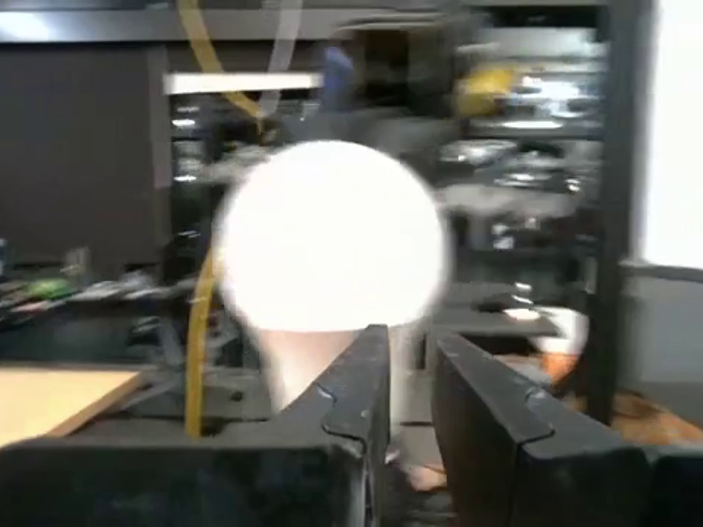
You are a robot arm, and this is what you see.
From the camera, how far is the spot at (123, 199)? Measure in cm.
317.3cm

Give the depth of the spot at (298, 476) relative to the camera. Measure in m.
0.034m

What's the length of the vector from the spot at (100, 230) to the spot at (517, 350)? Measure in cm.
305.1cm

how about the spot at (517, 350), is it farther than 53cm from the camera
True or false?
true

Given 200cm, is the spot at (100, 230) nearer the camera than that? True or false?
false

